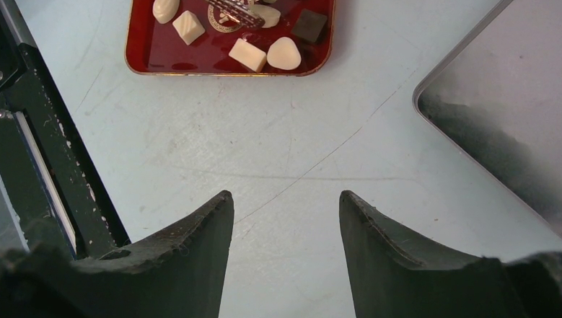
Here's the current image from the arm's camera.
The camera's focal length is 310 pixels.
Operator: Give the depth of the spot at x=260, y=16 relative to the camera. Measure in m.
Robot: 0.327 m.
Operator: The spot at x=71, y=156 to the spot at x=67, y=50, how far, in m?
Robot: 0.144 m.
Operator: How far away does the spot at x=314, y=213 sit from the point where this was shot, in m?
Robot: 0.301 m.
Operator: What is the depth value of the spot at x=273, y=296, in m?
Robot: 0.307 m.
Operator: Estimate the distance that separates the spot at x=273, y=296 and the spot at x=260, y=16. Measure in m.
Robot: 0.288 m.
Operator: i need the depth for the spot at x=67, y=50
Measure in m.
Robot: 0.416 m.
Operator: How far is the spot at x=71, y=156 from where the picture was taken, in m?
Robot: 0.396 m.
Operator: Compute the depth of the spot at x=63, y=59 in camera coordinates. Measure in m.
Robot: 0.416 m.
